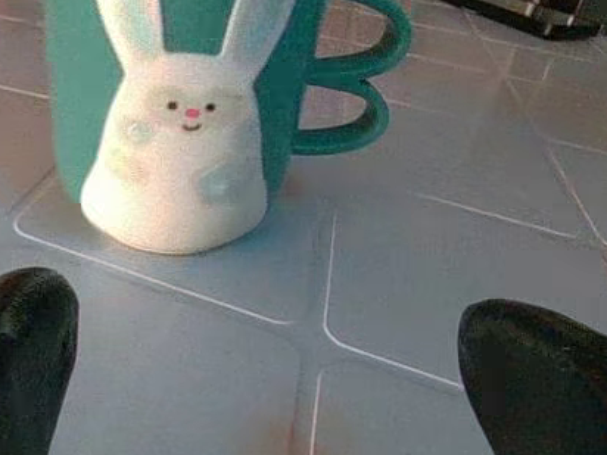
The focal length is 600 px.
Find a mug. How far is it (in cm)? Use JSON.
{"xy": [184, 22], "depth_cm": 14.5}
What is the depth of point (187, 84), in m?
0.154
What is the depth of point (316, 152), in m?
0.205
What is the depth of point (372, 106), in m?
0.201
